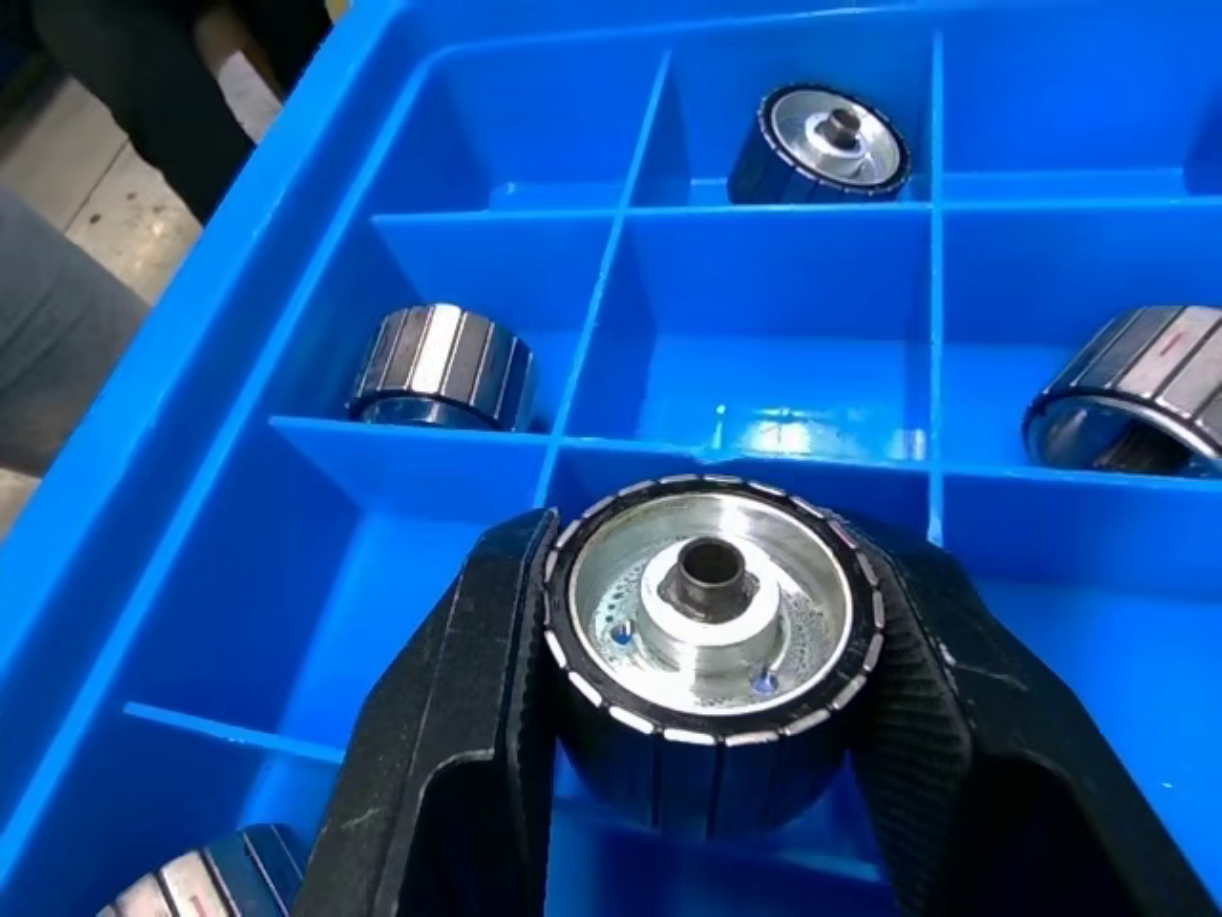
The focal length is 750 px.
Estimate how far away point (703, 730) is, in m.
0.068
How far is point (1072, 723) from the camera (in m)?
0.060
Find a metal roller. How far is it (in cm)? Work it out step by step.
Pixel: (443, 367)
Opposite edges: (367, 361), (533, 370)
Apparent size = sqrt((533 - 367)**2 + (370 - 361)**2) = 166 px
Real size ~ 3.0 cm
Distance from the camera = focal length * real size / apparent size = 750 * 3.0 / 166 = 13.6 cm
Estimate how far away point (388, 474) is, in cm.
13.4
